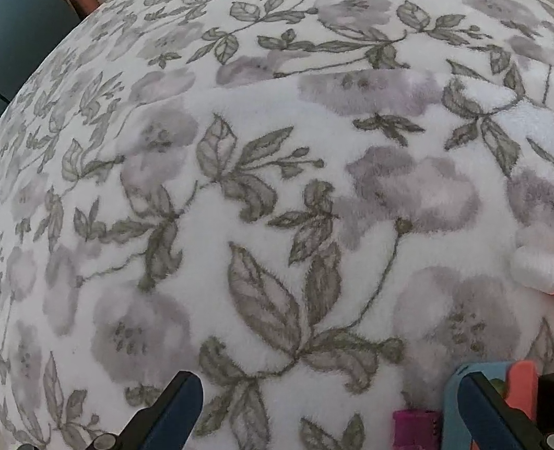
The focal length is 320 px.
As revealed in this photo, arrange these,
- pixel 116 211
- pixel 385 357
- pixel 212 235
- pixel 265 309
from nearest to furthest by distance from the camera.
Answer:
pixel 385 357, pixel 265 309, pixel 212 235, pixel 116 211

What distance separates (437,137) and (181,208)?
145 millimetres

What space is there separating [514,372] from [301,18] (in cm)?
27.7

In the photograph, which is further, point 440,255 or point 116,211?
point 116,211

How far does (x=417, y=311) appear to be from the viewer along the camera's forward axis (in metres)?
0.126

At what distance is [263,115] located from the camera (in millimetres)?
183

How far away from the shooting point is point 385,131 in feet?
0.536

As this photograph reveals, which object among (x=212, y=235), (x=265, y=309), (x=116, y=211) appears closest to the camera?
(x=265, y=309)

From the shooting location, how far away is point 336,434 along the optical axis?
0.115 m

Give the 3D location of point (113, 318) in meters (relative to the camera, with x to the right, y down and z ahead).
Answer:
(-0.098, 0.049, 0.166)

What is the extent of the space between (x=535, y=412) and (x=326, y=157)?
157 millimetres

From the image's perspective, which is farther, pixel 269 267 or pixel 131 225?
pixel 131 225

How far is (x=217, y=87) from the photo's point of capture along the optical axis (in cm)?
18.8

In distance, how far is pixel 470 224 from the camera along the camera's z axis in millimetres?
134

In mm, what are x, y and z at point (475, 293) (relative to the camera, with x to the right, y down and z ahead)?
(89, 28, 122)

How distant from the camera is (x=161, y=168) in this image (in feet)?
0.634

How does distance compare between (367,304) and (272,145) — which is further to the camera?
(272,145)

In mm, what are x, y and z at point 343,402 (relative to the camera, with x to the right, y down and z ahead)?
(27, 76, 120)

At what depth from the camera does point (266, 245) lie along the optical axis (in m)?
0.155

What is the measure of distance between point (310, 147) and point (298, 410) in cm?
13.1

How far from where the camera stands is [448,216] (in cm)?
13.8

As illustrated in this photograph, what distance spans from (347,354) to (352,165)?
93mm

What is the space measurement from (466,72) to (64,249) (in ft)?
0.982
